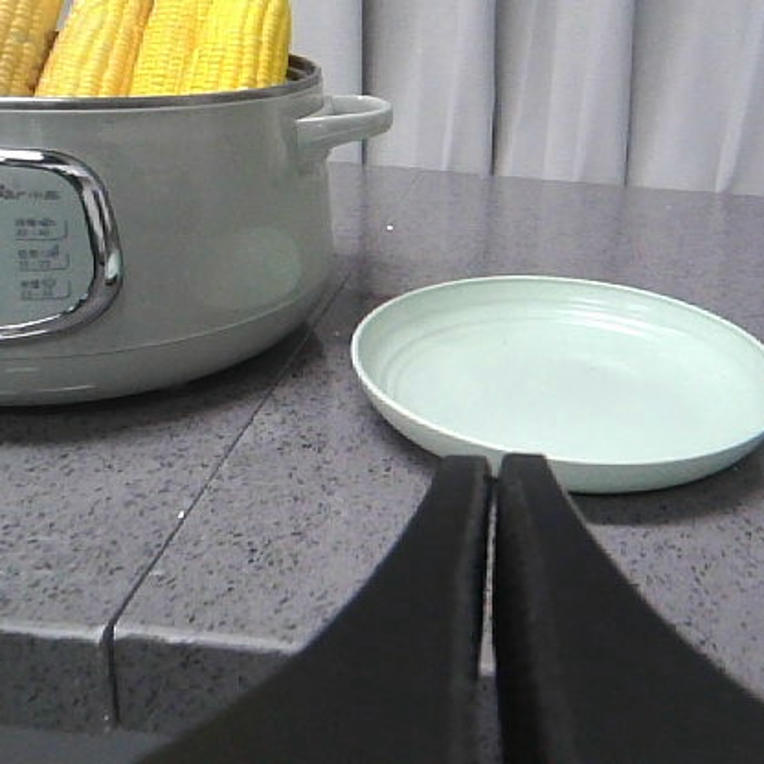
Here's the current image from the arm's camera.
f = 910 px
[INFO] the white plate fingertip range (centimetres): 31.9
